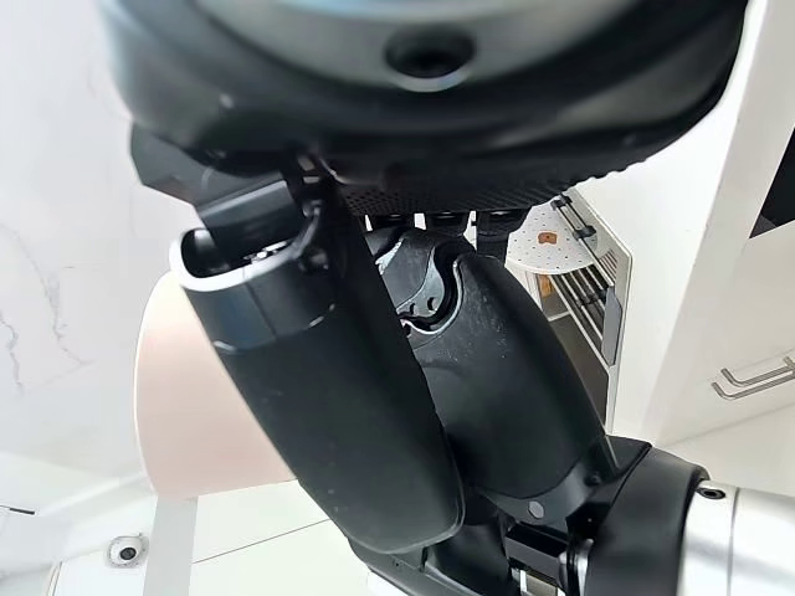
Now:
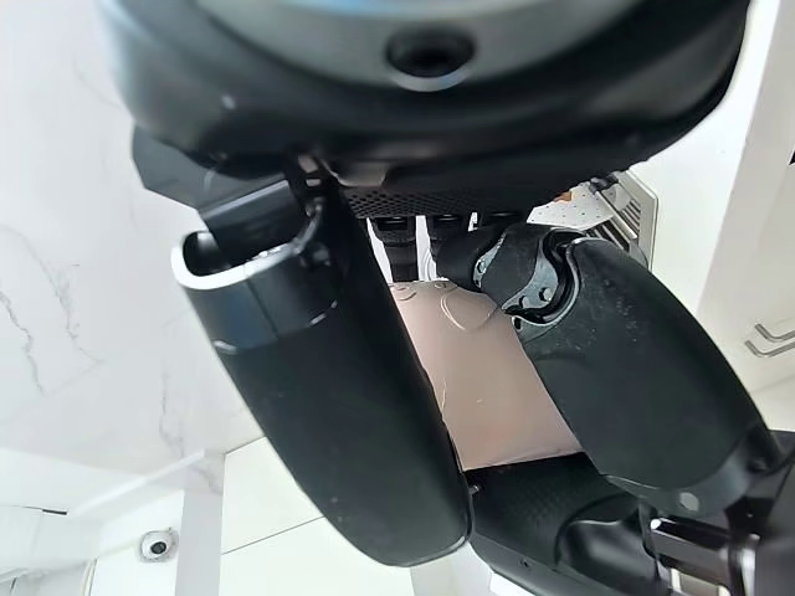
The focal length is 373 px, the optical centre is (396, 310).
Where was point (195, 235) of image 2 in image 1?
on the gripper
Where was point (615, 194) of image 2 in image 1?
[596, 241]
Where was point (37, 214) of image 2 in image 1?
[35, 216]
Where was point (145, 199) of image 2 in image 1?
[144, 208]
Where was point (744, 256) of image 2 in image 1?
[699, 311]
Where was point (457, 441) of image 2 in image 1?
hidden
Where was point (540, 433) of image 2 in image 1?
hidden
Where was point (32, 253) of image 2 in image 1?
[26, 253]
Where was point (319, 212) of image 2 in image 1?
on the gripper
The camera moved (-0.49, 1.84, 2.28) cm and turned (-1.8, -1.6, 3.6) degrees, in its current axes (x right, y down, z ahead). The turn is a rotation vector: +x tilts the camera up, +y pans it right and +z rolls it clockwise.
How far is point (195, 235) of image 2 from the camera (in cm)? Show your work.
In image 1: it moves with the camera, so can't triangulate
Depth ≈ 6.1 cm
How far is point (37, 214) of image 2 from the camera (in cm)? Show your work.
In image 1: (35, 216)
Lens distortion: small
Without the rotation = (35, 216) rotated by (1.8, 1.6, -3.6) degrees = (47, 228)
Parallax in y = 228 - 214 = 14 px
Pixels from centre = 228 - 310 = -82 px
Depth = (focal length × move down - pixels from centre × move ahead) / parallax = (373 × 1.84 - (-82) × 2.28) / 14 = (686.32 - (-186.96)) / 14 = 873.28 / 14 = 62.4 cm
